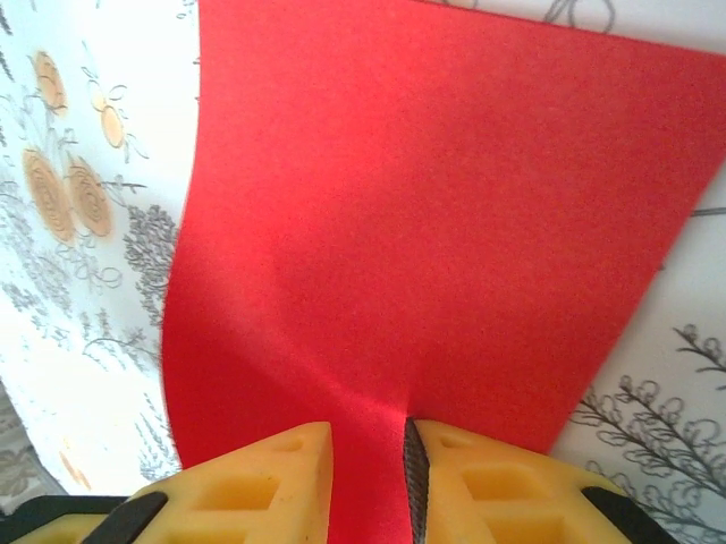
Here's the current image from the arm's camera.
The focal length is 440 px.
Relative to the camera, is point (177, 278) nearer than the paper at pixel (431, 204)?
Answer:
No
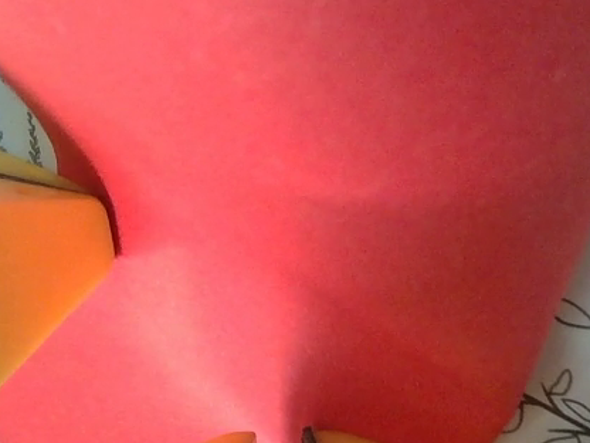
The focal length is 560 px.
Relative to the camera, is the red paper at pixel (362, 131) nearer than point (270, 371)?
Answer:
Yes
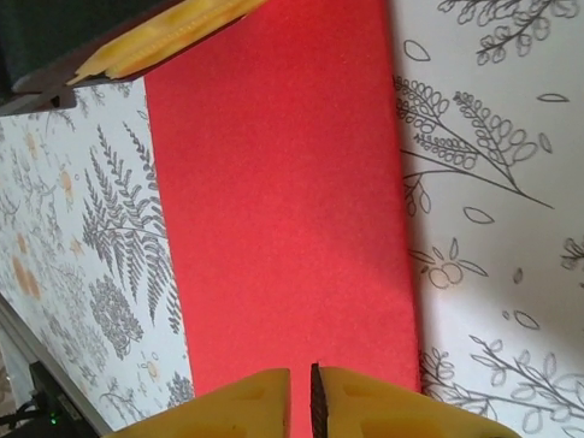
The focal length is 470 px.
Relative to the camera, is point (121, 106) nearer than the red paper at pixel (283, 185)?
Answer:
No
